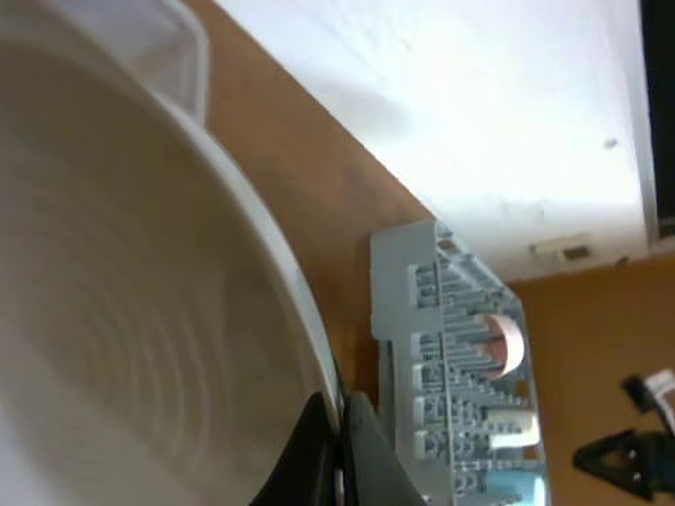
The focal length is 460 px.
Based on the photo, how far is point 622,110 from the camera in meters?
0.649

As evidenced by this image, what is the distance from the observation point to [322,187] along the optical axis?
23.32 inches

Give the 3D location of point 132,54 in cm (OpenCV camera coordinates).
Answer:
(-14.2, -13.8, 31.6)

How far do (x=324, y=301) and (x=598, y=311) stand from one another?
2.983 feet

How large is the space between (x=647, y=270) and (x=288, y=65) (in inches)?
40.36

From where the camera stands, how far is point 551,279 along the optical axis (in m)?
1.234

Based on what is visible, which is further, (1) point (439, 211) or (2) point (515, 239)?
(2) point (515, 239)

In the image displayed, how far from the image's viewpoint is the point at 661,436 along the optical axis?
1.591ft

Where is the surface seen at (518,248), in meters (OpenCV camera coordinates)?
(0.434, -0.012, 1.090)

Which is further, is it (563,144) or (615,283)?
(615,283)

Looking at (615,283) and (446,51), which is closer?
(446,51)

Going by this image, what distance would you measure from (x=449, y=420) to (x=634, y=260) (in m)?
0.879

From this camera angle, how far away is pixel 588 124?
675 mm

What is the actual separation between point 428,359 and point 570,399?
0.743m

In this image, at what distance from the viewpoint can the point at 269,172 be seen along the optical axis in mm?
508

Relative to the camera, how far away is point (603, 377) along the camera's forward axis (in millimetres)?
1085

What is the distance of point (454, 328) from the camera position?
727 millimetres

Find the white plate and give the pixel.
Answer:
(76, 281)
